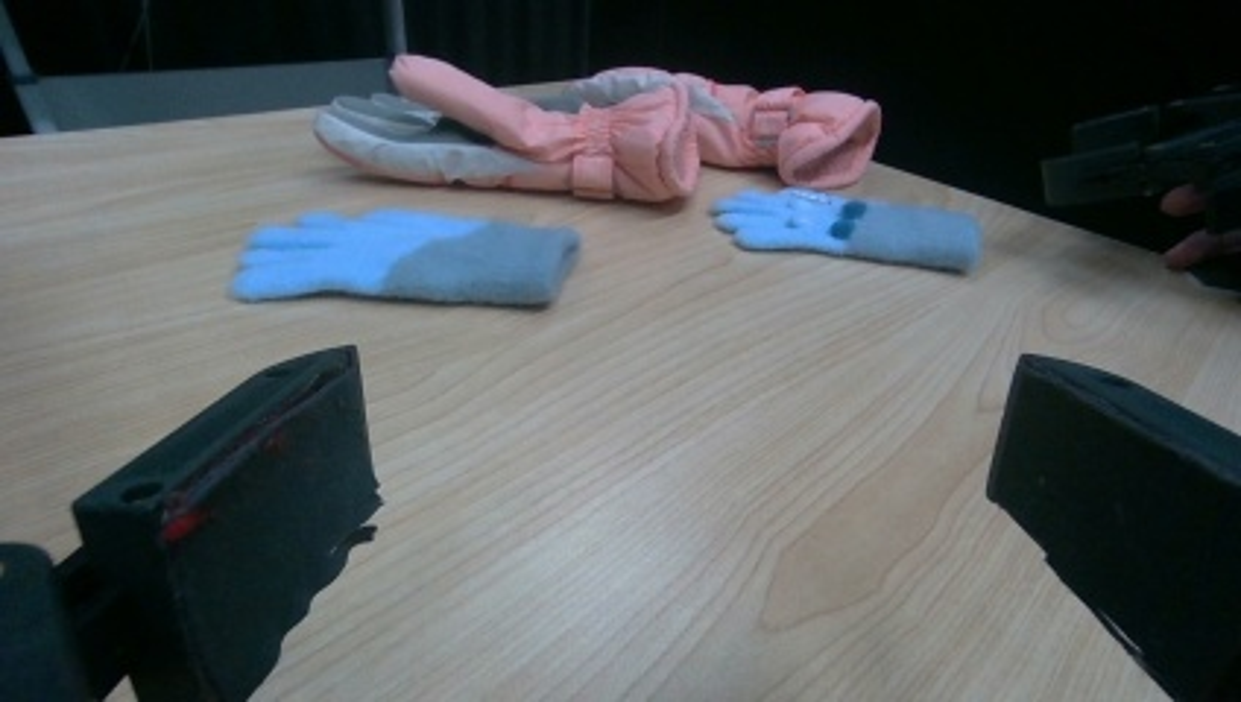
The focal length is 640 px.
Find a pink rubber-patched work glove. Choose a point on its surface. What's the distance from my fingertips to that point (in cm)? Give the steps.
Where the fingertips would meet: pixel (674, 393), depth ≈ 11.4 cm
Pink rubber-patched work glove: pixel (794, 130), depth ≈ 38.2 cm
Forward = object depth − fingertip depth = 38.2 − 11.4 = 26.8 cm
Right of the fingertips ≈ 9.5 cm
Down from the fingertips ≈ -14.1 cm
Straight-line distance = √(forward² + right² + down²) = √(26.8² + 9.5² + (-14.1)²) = 31.7 cm
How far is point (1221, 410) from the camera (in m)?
0.234
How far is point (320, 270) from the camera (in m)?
0.253
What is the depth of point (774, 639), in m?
0.143
